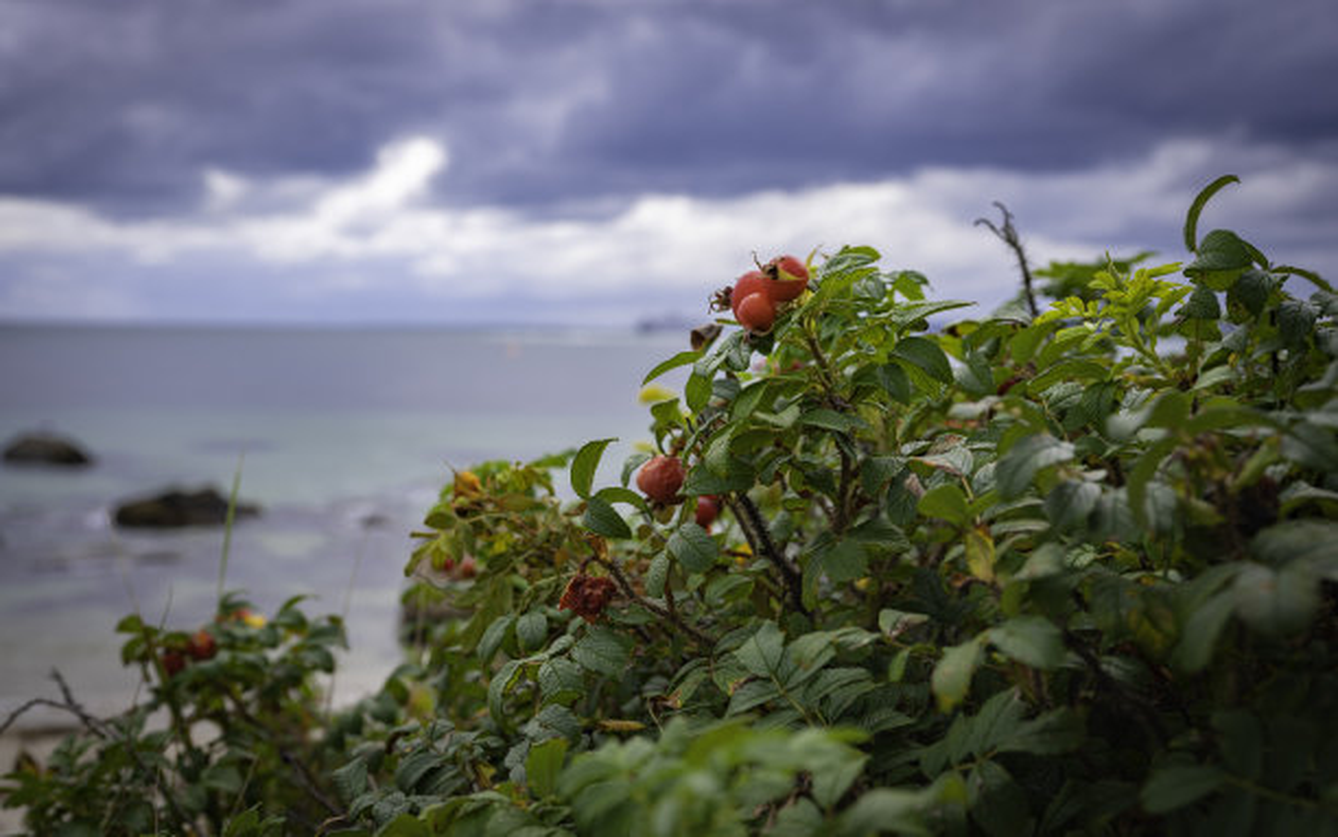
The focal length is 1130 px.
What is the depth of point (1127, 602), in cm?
49.4
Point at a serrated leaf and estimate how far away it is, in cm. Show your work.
Location: (1179, 785)
Edge pixels: (1140, 798), (1223, 772)
Apparent span = √((1223 - 1140)² + (798 - 772)²) = 87 px
Actual span ≈ 3.5 cm
Depth = focal length · actual span / apparent span = 1130 · 3.5 / 87 = 45.5 cm
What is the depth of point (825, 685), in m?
0.560
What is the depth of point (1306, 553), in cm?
44.5
